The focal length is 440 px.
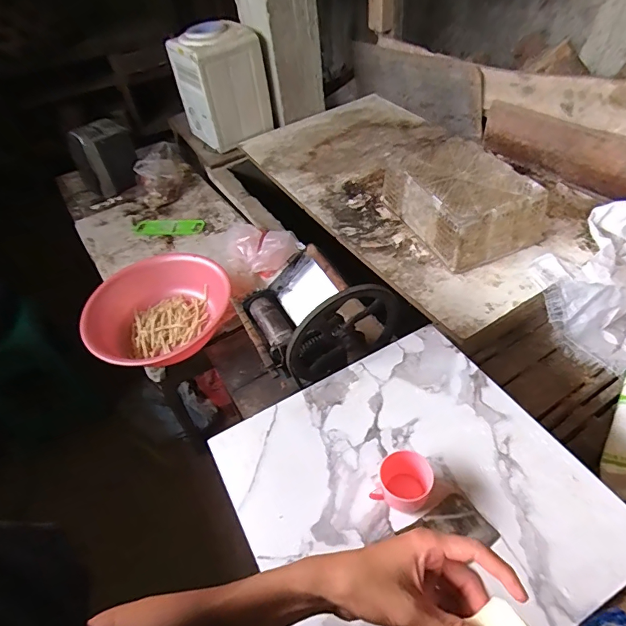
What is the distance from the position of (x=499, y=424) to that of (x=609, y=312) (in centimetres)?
78.1

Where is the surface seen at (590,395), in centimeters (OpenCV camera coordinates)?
(74.2, 22.0, 117.8)

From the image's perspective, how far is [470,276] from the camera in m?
1.285

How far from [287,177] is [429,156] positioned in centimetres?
60.2

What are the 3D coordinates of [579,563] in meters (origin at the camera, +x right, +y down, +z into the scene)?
(0.356, 0.335, 0.588)

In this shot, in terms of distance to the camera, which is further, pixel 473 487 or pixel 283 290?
pixel 283 290

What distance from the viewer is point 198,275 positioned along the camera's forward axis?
137.2cm

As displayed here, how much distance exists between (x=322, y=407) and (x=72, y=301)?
1.133 m

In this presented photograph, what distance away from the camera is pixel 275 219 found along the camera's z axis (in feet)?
5.283

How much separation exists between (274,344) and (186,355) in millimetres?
373

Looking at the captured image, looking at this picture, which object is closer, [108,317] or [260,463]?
[260,463]

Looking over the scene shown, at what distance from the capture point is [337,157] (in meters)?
1.861

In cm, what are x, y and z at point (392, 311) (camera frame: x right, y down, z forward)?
(17.3, -0.3, 95.8)

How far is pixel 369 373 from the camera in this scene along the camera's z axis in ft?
2.770

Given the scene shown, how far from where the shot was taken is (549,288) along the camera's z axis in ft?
4.043

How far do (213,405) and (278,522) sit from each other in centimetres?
111.8

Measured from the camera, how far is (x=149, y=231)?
167.8 cm

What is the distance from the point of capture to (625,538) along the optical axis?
60.2cm

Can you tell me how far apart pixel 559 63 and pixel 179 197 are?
4.828ft

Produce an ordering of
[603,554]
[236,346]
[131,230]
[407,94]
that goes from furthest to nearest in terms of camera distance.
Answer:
[407,94] → [131,230] → [236,346] → [603,554]

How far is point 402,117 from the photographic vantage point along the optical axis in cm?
195.4

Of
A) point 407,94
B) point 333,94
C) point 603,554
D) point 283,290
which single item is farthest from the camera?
point 333,94

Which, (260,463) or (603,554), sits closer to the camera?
(603,554)
